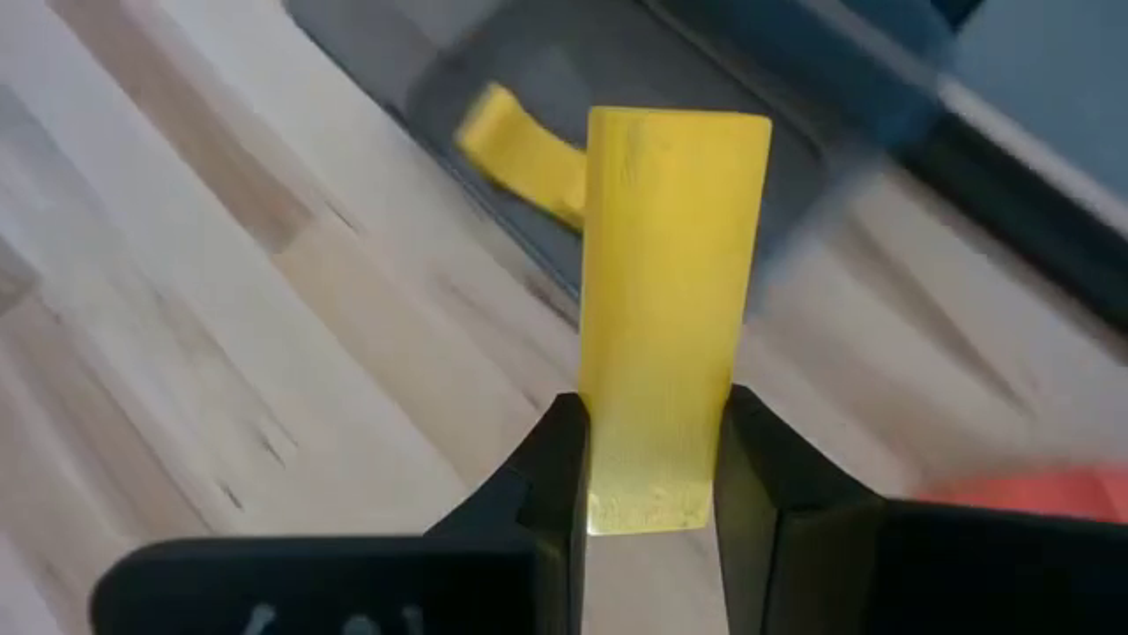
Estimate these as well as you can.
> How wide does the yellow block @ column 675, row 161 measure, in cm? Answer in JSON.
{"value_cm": 2.5}
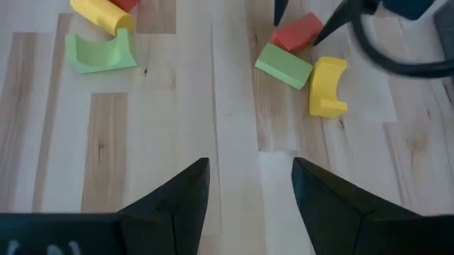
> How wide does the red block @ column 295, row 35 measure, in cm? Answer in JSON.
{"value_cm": 3.2}
